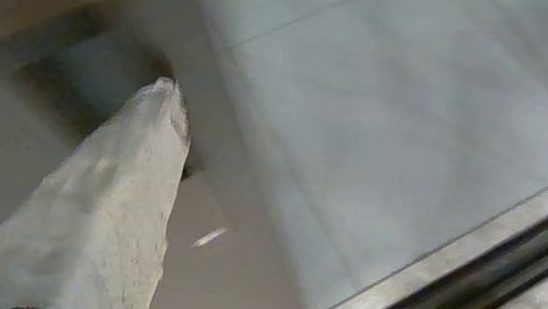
(1) From the viewpoint of this shot, is the point at (467, 43) under 2.3 metres away? True or false?
Solution: true
(2) At what distance from the camera does the point at (537, 287) appear?
Solution: about 1.15 metres
(3) How much farther from the camera is the point at (474, 74) than the point at (524, 305)?
Solution: about 0.25 metres
(4) how far away is the point at (410, 74) from the camera in this shot
Solution: about 1.41 metres
(5) Please compute the straight-line distance between the point at (417, 86) and the point at (410, 74).
Solution: about 0.04 metres
(6) Range to the point at (442, 101)?
Solution: about 1.37 metres
(7) If you stretched a string from the point at (524, 305) straight to the point at (474, 74), how long would it be?
Solution: about 0.54 metres
